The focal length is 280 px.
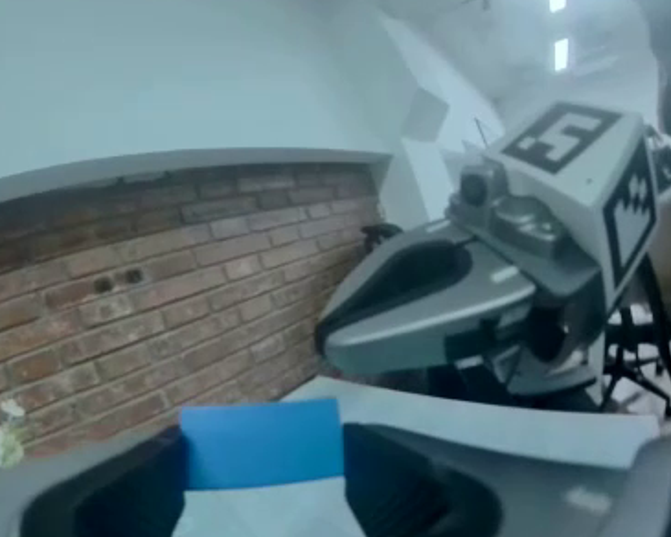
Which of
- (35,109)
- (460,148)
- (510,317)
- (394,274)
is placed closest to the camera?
(510,317)

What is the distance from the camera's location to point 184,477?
0.218ft

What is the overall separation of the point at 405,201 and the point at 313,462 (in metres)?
1.255

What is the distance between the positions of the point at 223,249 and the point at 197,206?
0.134 metres

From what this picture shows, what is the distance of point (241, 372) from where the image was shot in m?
0.670

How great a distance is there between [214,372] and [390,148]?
3.641ft

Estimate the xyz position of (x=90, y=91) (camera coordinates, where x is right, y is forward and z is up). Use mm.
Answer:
(-468, 379, 391)

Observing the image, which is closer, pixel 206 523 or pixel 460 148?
pixel 206 523

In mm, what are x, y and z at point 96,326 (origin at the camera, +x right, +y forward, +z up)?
(-494, 432, -118)

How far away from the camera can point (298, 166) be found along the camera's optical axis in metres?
0.967

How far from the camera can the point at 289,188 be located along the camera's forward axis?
913mm

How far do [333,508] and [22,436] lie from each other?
621mm

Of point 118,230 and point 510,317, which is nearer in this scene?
point 510,317

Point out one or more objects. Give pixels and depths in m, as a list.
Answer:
- blue rectangular toy block [261, 438]: 0.084 m

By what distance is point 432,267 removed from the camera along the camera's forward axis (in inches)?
7.02

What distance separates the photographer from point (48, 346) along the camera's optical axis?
0.350 meters

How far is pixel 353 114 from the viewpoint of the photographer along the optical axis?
104.3 centimetres

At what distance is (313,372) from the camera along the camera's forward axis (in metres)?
0.850
